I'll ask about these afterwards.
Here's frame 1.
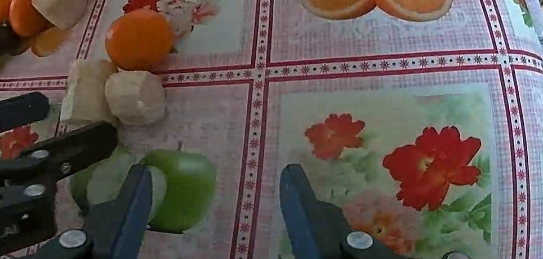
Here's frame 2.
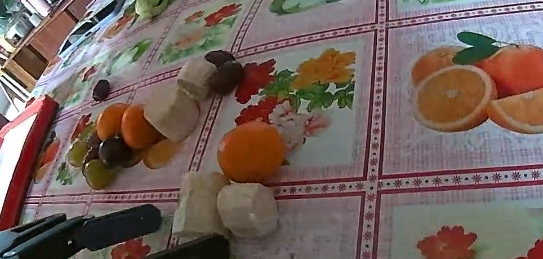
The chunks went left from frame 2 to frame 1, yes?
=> Yes.
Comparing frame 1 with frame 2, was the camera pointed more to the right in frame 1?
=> Yes.
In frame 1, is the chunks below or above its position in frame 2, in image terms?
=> Above.
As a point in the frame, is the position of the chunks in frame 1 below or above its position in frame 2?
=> Above.
